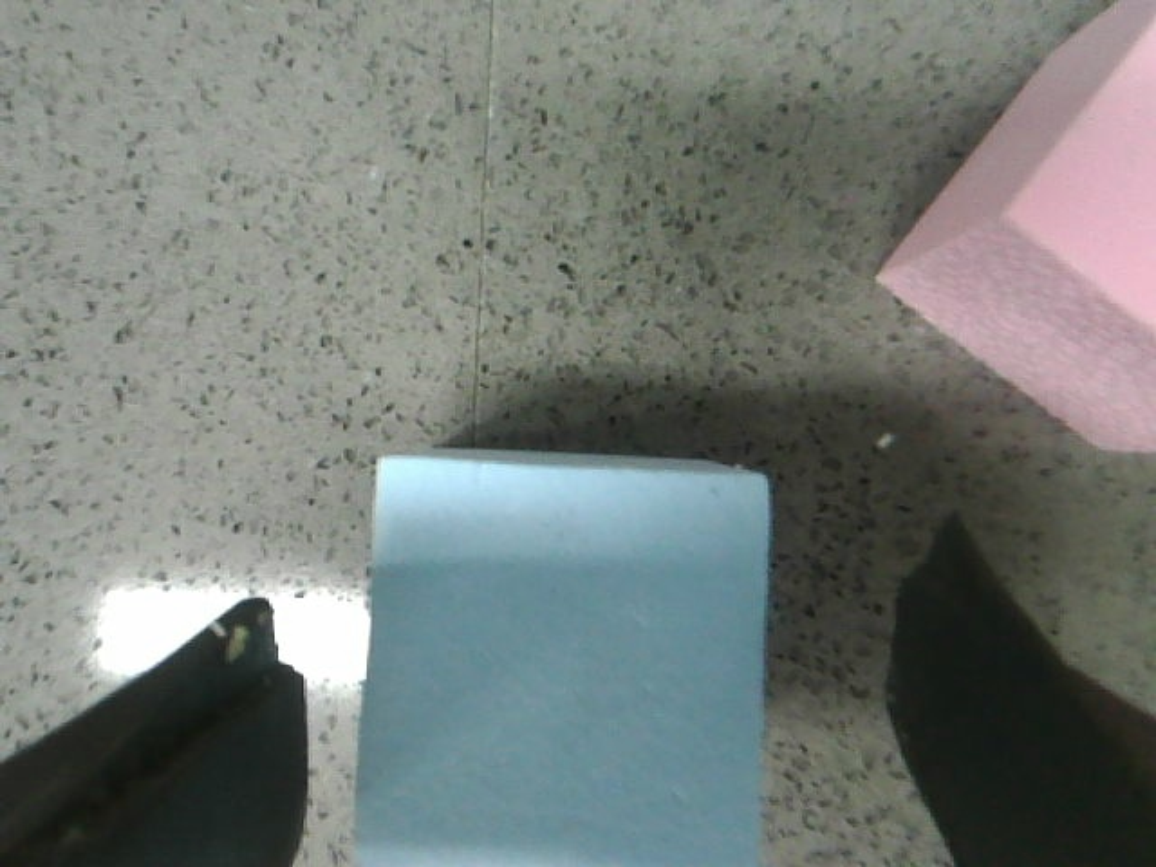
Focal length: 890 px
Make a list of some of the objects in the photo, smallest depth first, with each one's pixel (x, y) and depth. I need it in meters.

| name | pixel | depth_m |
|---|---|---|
| light blue block | [566, 663] | 0.132 |
| pink block | [1037, 257] | 0.136 |

